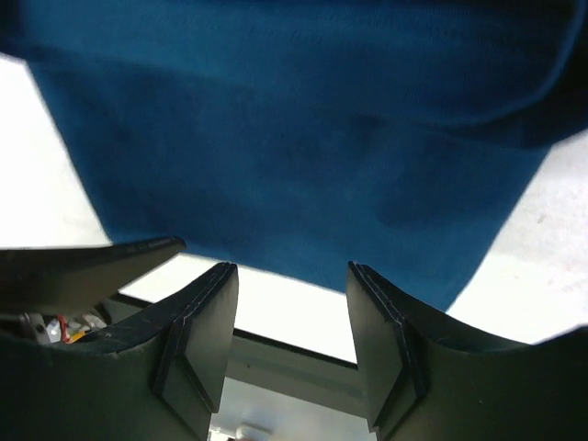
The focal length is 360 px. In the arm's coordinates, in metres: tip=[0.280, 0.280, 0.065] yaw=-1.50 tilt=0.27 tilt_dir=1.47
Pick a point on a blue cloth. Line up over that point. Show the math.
Blue cloth: pixel (300, 137)
Spot straight below the gripper: (310, 190)
Offset right in the picture ~ -0.006 m
Offset up in the picture ~ 0.028 m
Picture right, in the arm's axes = (cos(yaw), sin(yaw)) = (cos(-1.50), sin(-1.50)) = (0.071, -0.997)
Picture up, in the arm's axes = (-sin(yaw), cos(yaw)) = (0.997, 0.071)
Move = offset right * picture right + offset up * picture up = -0.006 * (0.071, -0.997) + 0.028 * (0.997, 0.071) = (0.027, 0.008) m
Target = tip + move = (0.280, 0.280) + (0.027, 0.008) = (0.307, 0.288) m
Length of the move = sqrt(0.027**2 + 0.008**2) = 0.028 m
Already lined up (within 0.02 m)? 0.028 >= 0.02, so no
